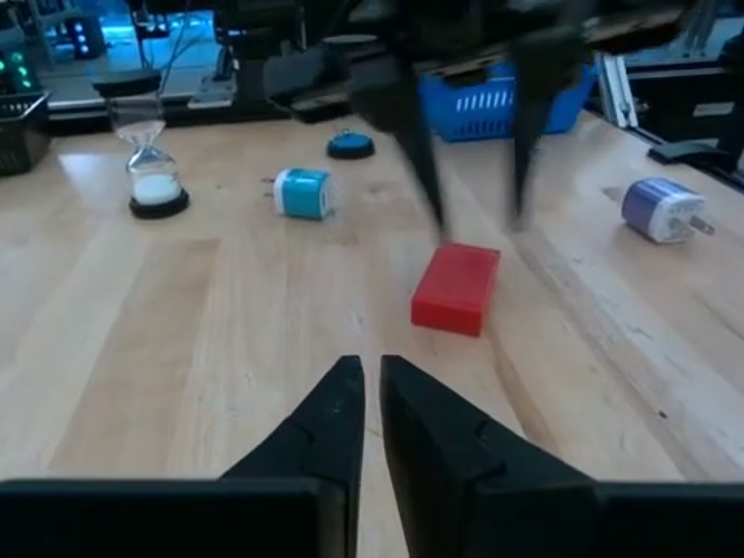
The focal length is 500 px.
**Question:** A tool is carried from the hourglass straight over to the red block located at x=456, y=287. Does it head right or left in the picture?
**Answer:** right

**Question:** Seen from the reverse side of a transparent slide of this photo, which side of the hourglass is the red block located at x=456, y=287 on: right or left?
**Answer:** left

